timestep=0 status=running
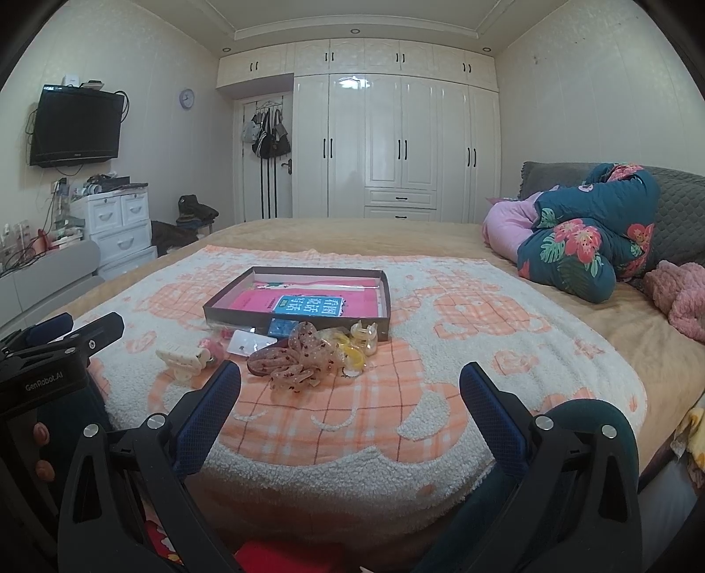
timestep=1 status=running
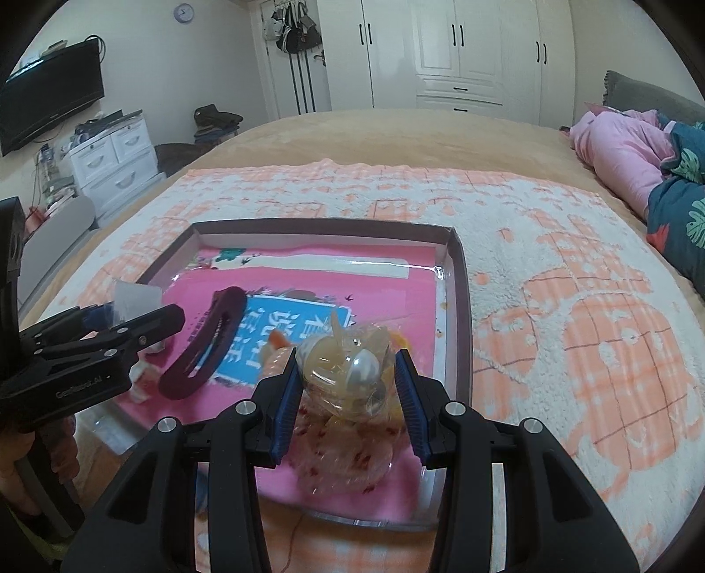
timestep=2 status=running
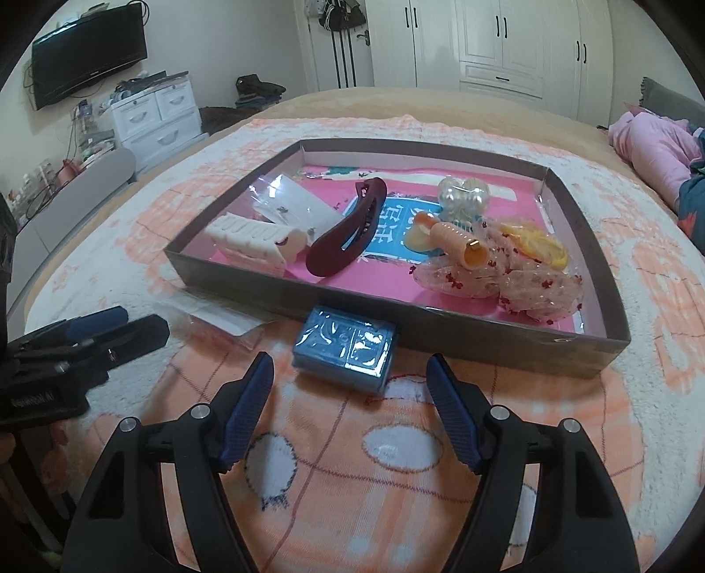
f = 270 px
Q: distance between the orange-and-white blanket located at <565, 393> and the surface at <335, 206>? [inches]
9.0
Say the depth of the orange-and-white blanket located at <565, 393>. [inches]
4.0
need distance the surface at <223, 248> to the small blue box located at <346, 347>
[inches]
4.5
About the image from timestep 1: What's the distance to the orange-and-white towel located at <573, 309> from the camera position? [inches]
7.2
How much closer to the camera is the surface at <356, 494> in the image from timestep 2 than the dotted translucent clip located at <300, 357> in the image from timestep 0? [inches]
8.2
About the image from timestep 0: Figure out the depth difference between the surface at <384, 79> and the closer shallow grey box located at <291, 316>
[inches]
74.9
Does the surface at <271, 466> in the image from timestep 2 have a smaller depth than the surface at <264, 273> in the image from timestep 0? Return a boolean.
True
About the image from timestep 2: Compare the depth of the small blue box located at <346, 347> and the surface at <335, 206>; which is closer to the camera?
small blue box located at <346, 347>
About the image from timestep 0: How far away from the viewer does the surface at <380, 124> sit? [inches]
98.3
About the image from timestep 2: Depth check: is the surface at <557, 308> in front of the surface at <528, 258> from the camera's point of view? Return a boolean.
True
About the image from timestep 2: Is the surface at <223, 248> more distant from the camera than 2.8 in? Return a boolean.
True
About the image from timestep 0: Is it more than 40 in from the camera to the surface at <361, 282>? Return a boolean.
False
